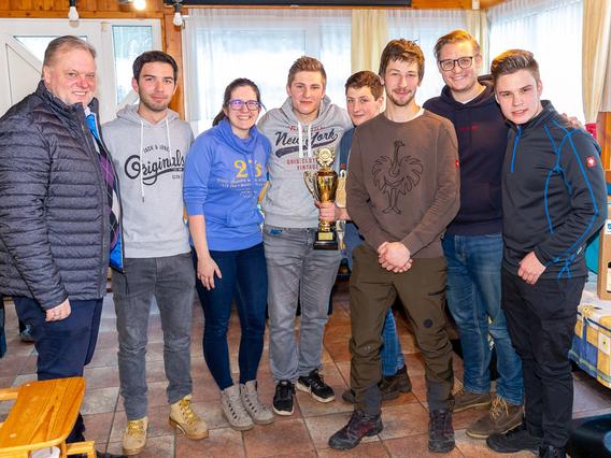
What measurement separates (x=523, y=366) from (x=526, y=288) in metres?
0.38

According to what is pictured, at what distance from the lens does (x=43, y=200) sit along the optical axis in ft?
6.01

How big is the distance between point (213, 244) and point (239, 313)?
382 millimetres

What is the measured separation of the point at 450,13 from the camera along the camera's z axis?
5.80 meters

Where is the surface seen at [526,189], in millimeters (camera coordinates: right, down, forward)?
(785, -139, 2119)

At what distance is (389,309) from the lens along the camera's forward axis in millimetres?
2615

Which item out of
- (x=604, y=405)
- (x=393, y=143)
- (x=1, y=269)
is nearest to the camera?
(x=1, y=269)

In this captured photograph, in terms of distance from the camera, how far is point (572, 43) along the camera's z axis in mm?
4507

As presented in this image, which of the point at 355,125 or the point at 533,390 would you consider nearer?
the point at 533,390

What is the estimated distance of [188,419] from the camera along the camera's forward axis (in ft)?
8.44

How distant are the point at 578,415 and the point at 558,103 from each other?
9.44 ft

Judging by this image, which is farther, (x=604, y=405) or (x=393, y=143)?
(x=604, y=405)

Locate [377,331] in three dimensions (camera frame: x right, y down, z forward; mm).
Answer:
(285, 410, 2376)

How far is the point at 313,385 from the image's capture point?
115 inches

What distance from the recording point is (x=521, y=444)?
240 cm

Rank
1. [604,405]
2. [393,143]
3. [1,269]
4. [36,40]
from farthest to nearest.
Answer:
1. [36,40]
2. [604,405]
3. [393,143]
4. [1,269]

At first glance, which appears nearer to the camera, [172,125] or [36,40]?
[172,125]

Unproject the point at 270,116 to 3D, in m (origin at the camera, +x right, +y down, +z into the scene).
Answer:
(-0.15, -0.49, 2.60)

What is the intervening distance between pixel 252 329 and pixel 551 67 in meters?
3.53

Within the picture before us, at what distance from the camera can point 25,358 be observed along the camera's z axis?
3.60m

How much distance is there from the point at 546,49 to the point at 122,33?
369 cm

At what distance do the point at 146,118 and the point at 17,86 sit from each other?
12.1 feet

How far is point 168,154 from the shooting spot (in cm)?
232
